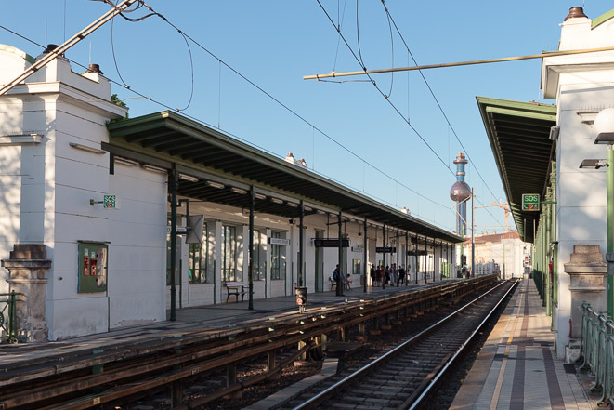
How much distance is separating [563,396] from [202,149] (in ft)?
45.4

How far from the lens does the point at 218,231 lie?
28.1m

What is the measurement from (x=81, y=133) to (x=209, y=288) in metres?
12.2

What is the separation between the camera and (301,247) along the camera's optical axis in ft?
91.6

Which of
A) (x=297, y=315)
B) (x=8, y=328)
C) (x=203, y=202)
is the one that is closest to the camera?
(x=8, y=328)

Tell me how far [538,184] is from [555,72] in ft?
61.8

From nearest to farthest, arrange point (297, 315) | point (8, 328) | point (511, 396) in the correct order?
point (511, 396) < point (8, 328) < point (297, 315)

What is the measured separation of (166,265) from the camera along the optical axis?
2122 cm

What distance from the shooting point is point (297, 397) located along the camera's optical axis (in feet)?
30.2

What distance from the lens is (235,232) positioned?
97.2ft

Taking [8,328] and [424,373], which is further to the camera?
[8,328]

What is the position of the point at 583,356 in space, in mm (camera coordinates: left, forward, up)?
(-5447, 11521, -2976)

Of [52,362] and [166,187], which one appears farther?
[166,187]

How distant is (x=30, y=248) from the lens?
49.7 ft

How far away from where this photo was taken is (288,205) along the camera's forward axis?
29564 millimetres

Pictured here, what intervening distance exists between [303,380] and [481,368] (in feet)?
12.7

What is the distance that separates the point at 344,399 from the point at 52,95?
11.0 metres

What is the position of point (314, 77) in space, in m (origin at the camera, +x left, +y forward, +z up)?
(-0.19, 13.73, 2.75)

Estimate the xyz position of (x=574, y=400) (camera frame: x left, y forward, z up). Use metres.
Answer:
(-3.99, 8.69, -2.91)

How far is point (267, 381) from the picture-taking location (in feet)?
34.4

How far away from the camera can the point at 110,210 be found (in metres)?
17.9

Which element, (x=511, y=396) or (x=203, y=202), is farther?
(x=203, y=202)

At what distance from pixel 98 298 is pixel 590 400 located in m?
12.9
